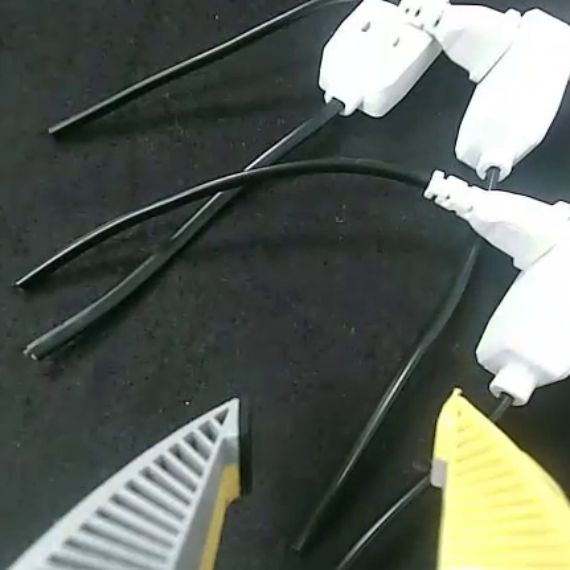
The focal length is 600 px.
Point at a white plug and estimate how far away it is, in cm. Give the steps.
Position in the image: (376, 56)
Endpoints: (336, 32), (408, 92)
Size in pixels = sqrt((408 - 336)^2 + (92 - 32)^2) = 94 px
Actual size: about 3.1 cm
Distance from the camera = focal length * actual size / size in pixels = 600 * 3.1 / 94 = 19.8 cm
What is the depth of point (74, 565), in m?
0.081
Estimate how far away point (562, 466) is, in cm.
16.7
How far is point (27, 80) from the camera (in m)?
0.210
